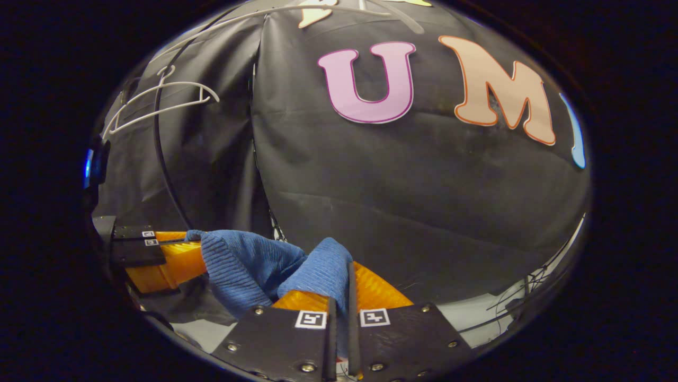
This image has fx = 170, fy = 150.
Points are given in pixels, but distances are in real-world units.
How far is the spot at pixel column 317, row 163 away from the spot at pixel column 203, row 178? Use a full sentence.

A straight line from the spot at pixel column 317, row 163 to the spot at pixel column 203, row 178 would be 43.0 cm long.

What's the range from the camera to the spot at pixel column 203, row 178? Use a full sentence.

The spot at pixel column 203, row 178 appears at a camera distance of 46.3 cm.

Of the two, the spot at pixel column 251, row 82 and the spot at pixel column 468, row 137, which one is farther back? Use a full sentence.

As for the spot at pixel column 251, row 82 and the spot at pixel column 468, row 137, the farther away is the spot at pixel column 251, row 82.

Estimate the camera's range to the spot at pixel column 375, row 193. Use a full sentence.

From the lens, the spot at pixel column 375, row 193 is about 47.2 cm away.

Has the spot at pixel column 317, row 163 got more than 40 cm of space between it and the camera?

Yes

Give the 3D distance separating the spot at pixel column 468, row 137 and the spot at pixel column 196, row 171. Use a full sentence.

The distance from the spot at pixel column 468, row 137 to the spot at pixel column 196, row 171 is 83.8 cm.

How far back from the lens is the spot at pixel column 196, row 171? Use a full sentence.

The camera is separated from the spot at pixel column 196, row 171 by 43.3 cm.

